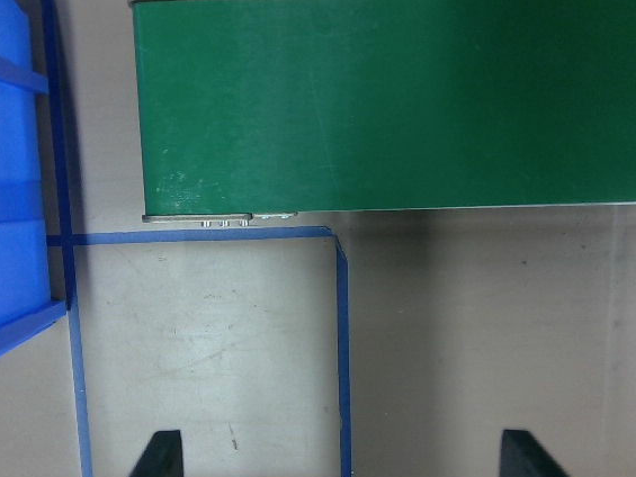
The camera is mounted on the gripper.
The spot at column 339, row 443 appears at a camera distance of 478 mm.
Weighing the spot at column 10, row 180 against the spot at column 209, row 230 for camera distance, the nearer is the spot at column 10, row 180.
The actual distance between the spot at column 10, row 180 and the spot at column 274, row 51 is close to 223 mm.
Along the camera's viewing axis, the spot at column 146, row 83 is 375 mm out.
